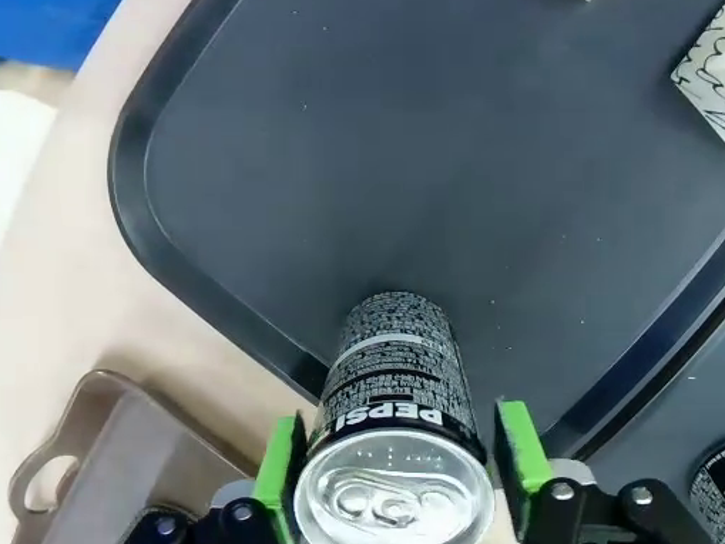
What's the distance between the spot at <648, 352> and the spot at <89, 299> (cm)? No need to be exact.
About 28 centimetres
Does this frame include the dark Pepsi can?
Yes
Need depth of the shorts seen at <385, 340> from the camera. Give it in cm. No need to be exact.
I can't spot any shorts.
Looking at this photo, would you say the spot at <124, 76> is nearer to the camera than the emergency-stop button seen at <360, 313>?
I don't see an emergency-stop button.
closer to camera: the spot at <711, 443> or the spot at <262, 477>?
The spot at <262, 477>
